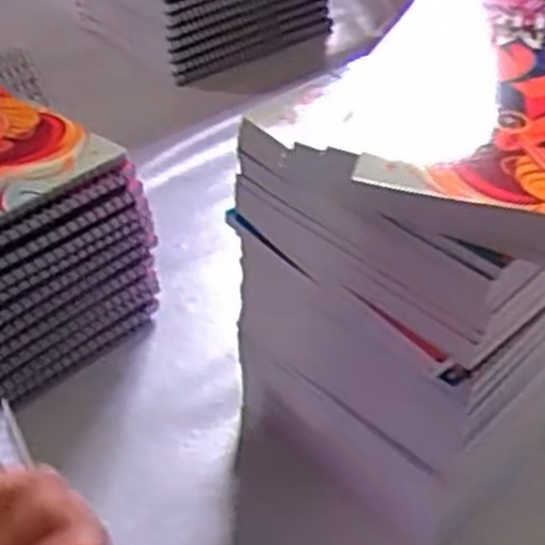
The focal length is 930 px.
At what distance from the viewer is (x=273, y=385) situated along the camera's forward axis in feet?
1.72

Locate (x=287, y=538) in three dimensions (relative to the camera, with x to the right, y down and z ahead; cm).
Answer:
(0.9, 14.1, 50.7)

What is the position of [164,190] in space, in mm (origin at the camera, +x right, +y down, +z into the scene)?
(-82, -63, 713)

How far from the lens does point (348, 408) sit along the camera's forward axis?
48.0 cm

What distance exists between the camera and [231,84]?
83.8 cm

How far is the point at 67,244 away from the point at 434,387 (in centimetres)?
22.0

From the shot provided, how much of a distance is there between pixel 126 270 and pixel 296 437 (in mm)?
146

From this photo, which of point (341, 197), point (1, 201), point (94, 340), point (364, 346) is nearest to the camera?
point (341, 197)

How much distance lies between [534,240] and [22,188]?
283mm

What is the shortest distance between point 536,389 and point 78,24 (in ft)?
1.98

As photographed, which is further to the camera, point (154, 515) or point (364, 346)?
point (154, 515)

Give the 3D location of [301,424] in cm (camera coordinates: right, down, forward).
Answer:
(1.6, 8.3, 51.8)

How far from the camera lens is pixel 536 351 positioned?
0.46 meters

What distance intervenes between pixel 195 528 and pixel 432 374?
0.525ft

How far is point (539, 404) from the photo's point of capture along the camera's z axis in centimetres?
49.8

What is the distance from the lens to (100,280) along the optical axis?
21.95 inches

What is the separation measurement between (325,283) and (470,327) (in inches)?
3.48

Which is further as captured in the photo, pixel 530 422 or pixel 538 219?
pixel 530 422

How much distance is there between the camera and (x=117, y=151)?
53.2 centimetres

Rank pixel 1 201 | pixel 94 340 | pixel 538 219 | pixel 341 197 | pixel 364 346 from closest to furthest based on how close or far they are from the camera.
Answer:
pixel 538 219 < pixel 341 197 < pixel 364 346 < pixel 1 201 < pixel 94 340

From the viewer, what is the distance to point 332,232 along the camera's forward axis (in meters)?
0.41

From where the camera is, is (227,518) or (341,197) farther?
(227,518)

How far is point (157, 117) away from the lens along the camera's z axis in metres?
0.85
